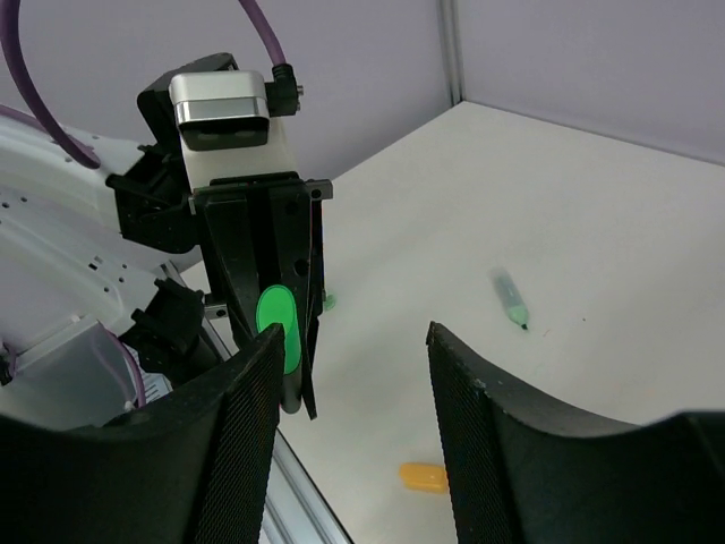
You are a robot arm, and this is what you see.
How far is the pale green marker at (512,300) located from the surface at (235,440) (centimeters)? 50.0 centimeters.
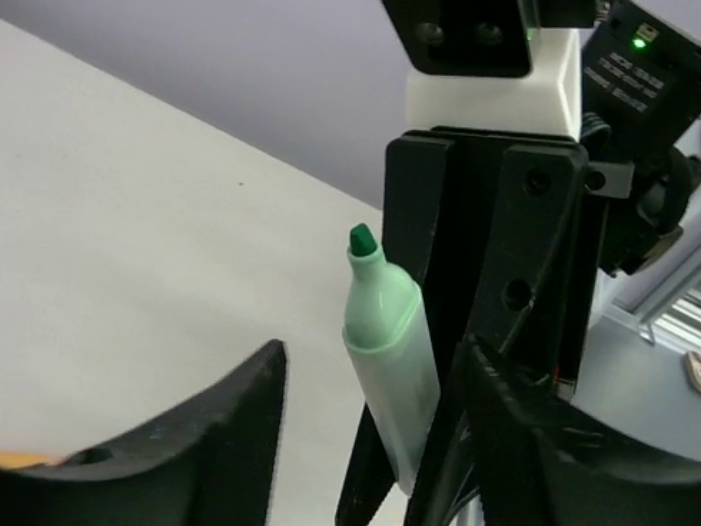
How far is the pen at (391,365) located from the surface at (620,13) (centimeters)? 17.3 centimeters.
